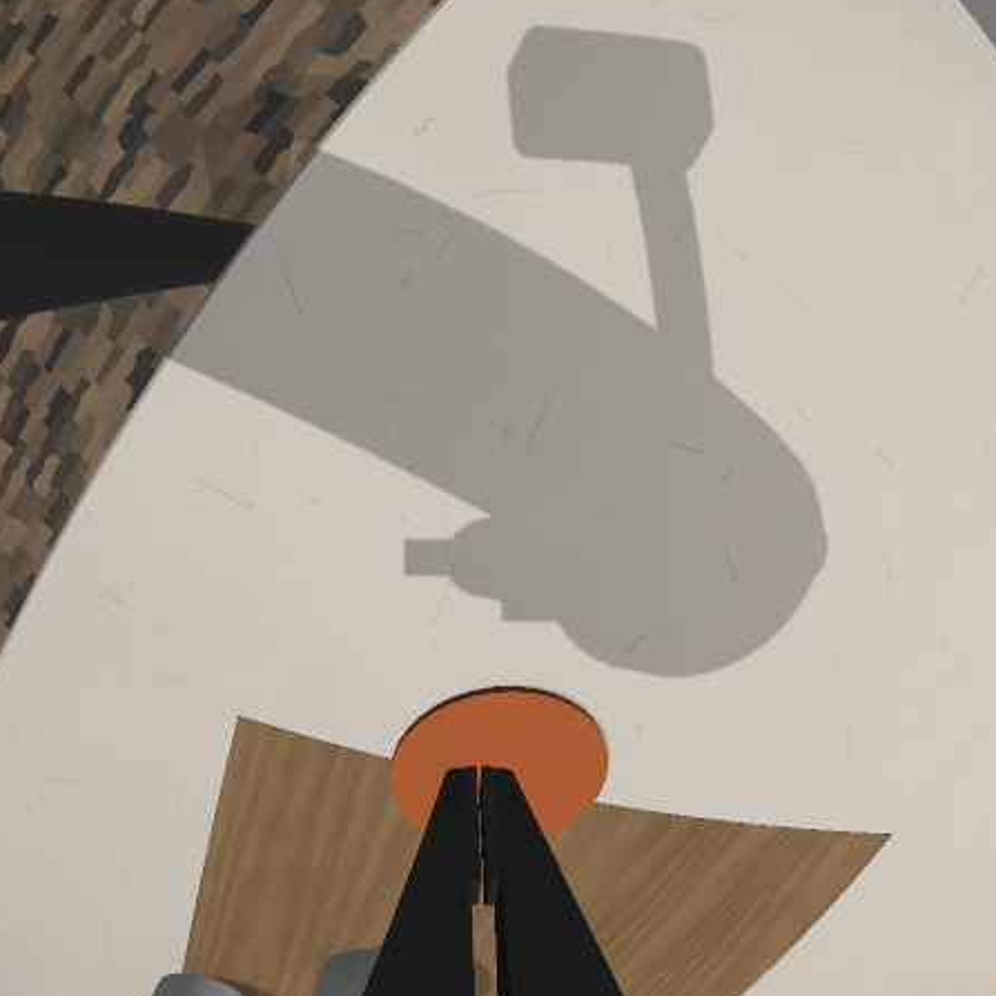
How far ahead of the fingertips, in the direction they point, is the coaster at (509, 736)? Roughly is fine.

9 cm

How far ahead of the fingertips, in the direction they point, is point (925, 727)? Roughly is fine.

9 cm

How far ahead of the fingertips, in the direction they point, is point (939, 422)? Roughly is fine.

11 cm

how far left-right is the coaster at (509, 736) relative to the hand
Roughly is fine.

right 2 cm

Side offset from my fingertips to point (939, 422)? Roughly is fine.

right 19 cm

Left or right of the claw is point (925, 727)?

right

